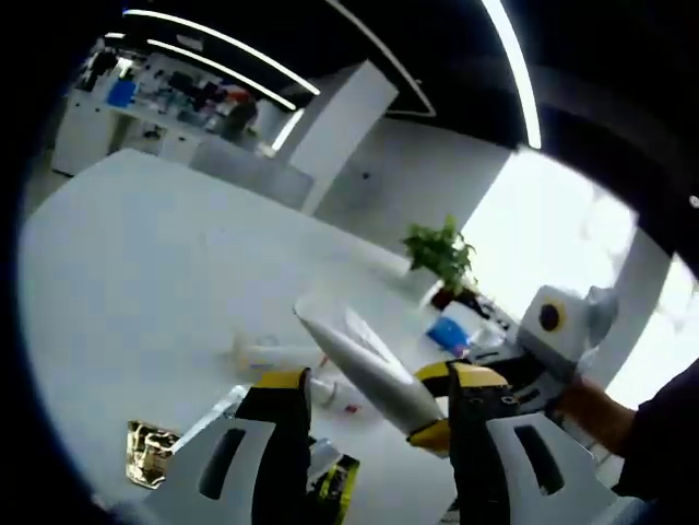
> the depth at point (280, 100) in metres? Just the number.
3.59
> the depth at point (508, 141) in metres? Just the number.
2.10
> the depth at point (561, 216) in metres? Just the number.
1.72
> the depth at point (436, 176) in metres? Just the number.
2.55
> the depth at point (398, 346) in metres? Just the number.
0.50
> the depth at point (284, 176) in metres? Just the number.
1.66
